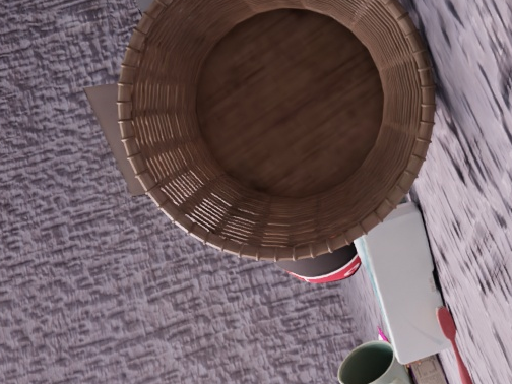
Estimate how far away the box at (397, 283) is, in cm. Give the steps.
Edges: (390, 212), (439, 353)
Actual size ≈ 16.1 cm
Apparent size = √((439 − 390)² + (353 − 212)²) = 149 px
Focal length ≈ 930 px
Distance = focal length × actual size / apparent size = 930 × 16.1 / 149 = 100.5 cm
